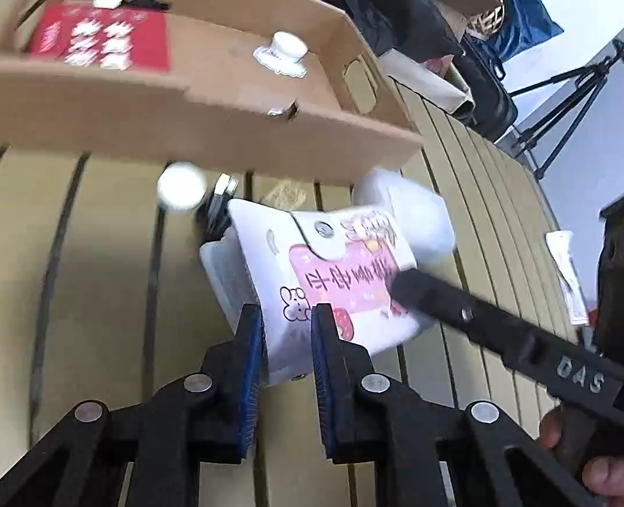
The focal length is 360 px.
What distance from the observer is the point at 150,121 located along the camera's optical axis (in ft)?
0.605

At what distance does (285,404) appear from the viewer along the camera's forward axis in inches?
7.66

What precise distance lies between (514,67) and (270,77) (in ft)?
3.774

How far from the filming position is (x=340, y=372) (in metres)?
0.089

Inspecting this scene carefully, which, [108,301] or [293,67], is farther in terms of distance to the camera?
[293,67]

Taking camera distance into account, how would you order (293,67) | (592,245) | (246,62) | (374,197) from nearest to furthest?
(374,197) → (246,62) → (293,67) → (592,245)

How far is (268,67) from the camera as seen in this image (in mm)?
327

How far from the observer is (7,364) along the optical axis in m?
0.122

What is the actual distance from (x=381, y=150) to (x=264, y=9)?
8.28 inches

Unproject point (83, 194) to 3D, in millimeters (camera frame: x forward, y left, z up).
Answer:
(181, 135, 33)

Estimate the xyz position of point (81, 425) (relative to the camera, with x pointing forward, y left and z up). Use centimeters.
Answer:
(5.9, 4.8, -3.8)

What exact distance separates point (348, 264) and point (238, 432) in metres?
0.108

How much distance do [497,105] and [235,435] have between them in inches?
27.60

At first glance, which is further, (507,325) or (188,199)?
(188,199)

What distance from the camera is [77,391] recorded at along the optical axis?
13.9 cm

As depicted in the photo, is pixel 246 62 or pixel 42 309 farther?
pixel 246 62

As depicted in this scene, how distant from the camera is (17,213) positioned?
0.152m

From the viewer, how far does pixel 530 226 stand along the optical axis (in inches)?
21.49

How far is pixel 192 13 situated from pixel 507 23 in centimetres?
89.1

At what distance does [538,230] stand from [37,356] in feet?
2.305

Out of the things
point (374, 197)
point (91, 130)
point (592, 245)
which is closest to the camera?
point (91, 130)

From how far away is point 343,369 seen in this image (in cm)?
9.0

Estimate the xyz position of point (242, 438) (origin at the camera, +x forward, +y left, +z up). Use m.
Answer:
(0.069, 0.014, -0.040)
